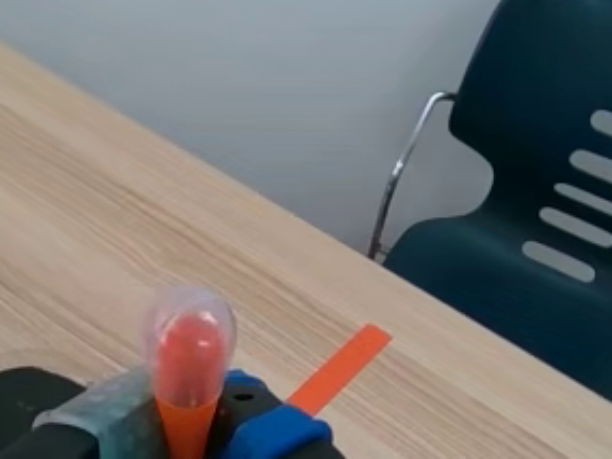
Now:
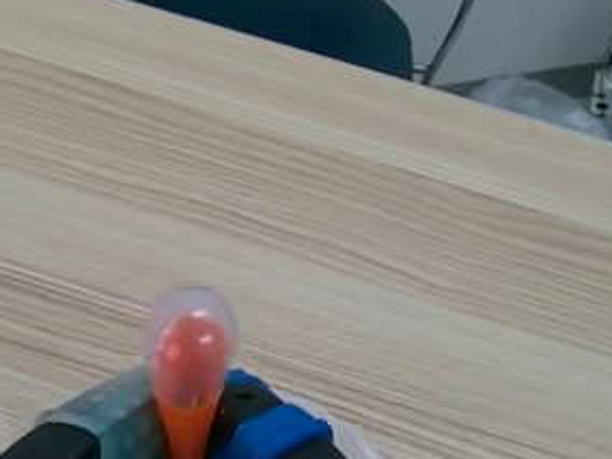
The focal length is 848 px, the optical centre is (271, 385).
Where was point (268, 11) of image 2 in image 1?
[566, 302]
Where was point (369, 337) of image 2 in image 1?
out of view
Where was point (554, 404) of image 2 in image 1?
out of view
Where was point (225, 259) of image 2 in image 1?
out of view
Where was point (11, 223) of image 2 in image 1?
out of view
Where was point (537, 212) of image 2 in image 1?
out of view
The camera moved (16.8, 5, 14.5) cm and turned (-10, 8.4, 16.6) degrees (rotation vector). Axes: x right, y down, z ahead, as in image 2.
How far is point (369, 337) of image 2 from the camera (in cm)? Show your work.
Same point in image 1: out of view, so can't triangulate
Depth ≈ 32.7 cm
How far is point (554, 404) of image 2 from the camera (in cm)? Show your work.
Same point in image 1: out of view, so can't triangulate
Depth ≈ 32.0 cm
